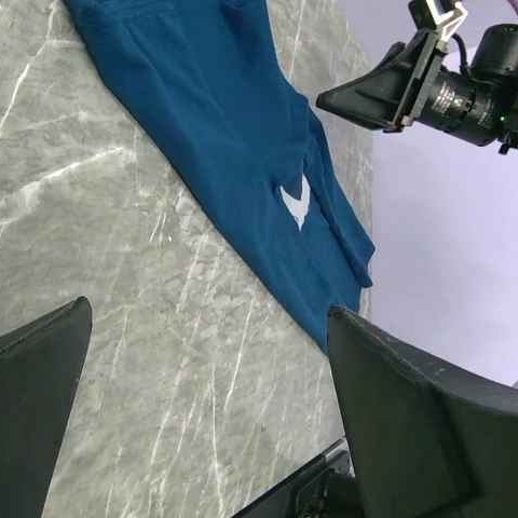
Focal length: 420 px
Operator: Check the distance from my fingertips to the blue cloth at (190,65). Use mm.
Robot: Around 255 mm.
